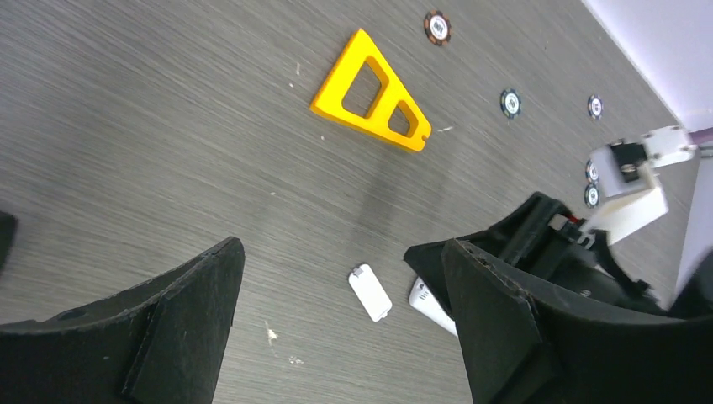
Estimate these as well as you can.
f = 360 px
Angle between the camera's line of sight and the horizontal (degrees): 61 degrees
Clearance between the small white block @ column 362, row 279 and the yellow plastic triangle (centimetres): 12.5 cm
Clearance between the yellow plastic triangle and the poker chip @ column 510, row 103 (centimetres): 14.6 cm
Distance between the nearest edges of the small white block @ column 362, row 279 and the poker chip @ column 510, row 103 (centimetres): 28.0 cm
